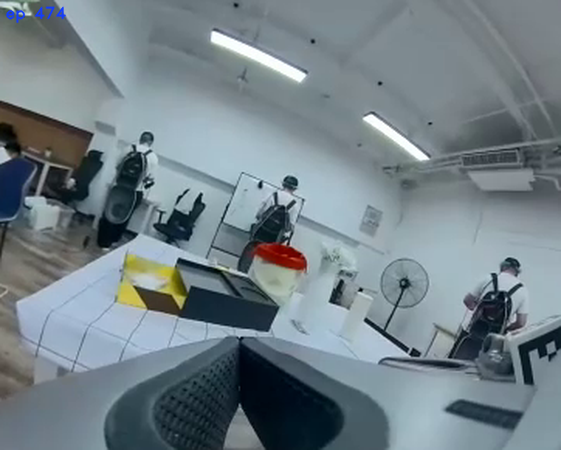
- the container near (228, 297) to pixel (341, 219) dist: 14 ft
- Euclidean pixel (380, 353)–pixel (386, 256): 15 ft
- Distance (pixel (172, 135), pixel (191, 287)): 12 ft
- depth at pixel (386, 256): 16 ft
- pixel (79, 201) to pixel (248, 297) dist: 12 ft
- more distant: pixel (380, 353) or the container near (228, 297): pixel (380, 353)
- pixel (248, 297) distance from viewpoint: 2 ft
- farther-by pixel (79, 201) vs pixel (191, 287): 7 ft
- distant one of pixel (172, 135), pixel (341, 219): pixel (341, 219)
